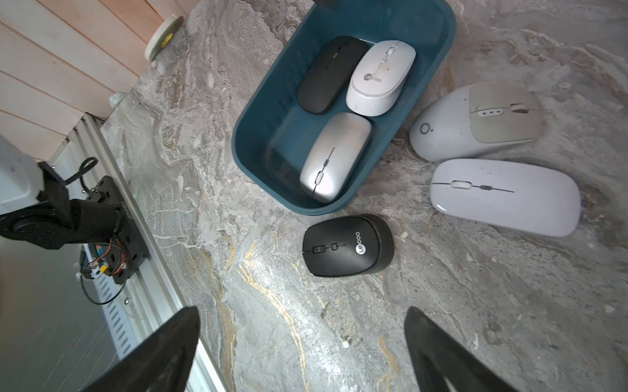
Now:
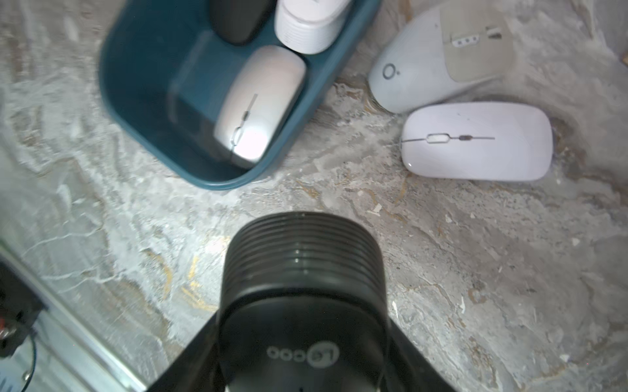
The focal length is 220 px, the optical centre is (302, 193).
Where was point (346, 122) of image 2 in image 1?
[387, 162]
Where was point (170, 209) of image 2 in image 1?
[243, 205]
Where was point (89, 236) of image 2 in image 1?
[188, 213]
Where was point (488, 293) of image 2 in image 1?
[504, 337]
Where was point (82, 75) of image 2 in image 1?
[210, 108]
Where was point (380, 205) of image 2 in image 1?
[406, 233]
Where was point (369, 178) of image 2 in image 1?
[400, 209]
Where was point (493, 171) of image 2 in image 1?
[512, 220]
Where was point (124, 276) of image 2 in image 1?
[202, 246]
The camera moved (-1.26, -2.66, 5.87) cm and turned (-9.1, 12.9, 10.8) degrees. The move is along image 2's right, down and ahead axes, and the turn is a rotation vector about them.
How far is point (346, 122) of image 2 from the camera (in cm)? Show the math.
Same point in image 1: (387, 162)
Lens distortion: small
Corrected for the turn = (387, 162) rotated by (9.1, -12.9, -10.8) degrees = (326, 117)
Disparity in x = 326 - 346 = -20 px
Pixels from centre = 326 - 302 = 24 px
Depth = (focal length * move right - pixels from centre * move ahead) / disparity = (220 * (-1.26) - 24 * 5.87) / (-20) = (-277.2 - 140.88) / (-20) = -418.08 / (-20) = 20.9 cm
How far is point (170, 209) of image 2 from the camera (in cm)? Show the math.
Same point in image 1: (243, 205)
Lens distortion: small
Corrected for the turn = (243, 205) rotated by (9.1, -12.9, -10.8) degrees = (186, 186)
Disparity in y = 186 - 209 = -23 px
Pixels from centre = 186 - 193 = -7 px
Depth = (focal length * move down - pixels from centre * move ahead) / disparity = (220 * (-2.66) - (-7) * 5.87) / (-23) = (-585.2 - (-41.09)) / (-23) = -544.11 / (-23) = 23.7 cm
